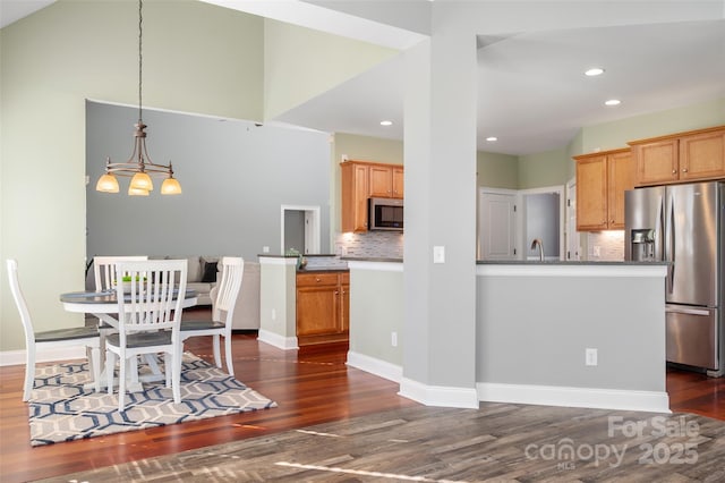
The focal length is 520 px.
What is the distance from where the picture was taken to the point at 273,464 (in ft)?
8.63

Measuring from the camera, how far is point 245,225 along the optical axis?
10797 mm

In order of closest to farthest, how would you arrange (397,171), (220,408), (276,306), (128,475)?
(128,475) → (220,408) → (276,306) → (397,171)

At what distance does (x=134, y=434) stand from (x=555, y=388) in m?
2.77

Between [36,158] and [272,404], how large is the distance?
3486mm

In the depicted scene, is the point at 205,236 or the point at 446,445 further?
the point at 205,236

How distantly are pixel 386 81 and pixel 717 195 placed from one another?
3098mm

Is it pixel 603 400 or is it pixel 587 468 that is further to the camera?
pixel 603 400

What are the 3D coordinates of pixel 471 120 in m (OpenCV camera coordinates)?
(0.77, -0.85, 3.65)

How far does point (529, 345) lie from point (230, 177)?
8208mm

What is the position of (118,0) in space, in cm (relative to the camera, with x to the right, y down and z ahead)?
(-264, -261, 561)

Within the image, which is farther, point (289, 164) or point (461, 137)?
point (289, 164)

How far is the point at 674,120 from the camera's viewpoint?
18.1ft

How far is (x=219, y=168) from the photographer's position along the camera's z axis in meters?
10.5

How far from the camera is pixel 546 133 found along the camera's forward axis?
6.77 m

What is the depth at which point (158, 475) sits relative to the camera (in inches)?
98.0

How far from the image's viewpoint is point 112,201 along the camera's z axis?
945 centimetres

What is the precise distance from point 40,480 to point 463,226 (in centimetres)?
282

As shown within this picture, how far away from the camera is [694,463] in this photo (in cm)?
265

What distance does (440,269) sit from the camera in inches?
144

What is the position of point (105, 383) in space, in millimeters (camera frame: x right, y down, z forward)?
(-1955, 1083, 3943)

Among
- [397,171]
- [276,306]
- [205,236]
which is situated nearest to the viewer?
[276,306]

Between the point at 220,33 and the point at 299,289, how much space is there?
336cm
